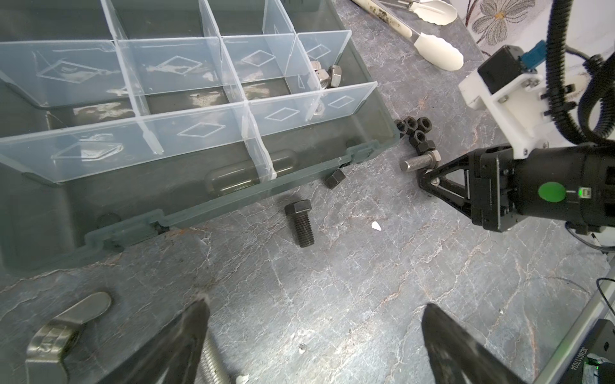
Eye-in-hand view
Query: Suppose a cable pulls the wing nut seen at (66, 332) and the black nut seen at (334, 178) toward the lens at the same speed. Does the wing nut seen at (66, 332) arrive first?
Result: yes
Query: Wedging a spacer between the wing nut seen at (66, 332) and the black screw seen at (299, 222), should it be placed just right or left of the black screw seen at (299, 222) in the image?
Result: left
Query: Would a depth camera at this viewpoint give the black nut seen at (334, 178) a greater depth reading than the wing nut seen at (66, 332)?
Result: yes
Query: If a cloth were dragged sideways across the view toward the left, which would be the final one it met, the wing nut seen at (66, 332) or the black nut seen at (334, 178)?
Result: the wing nut
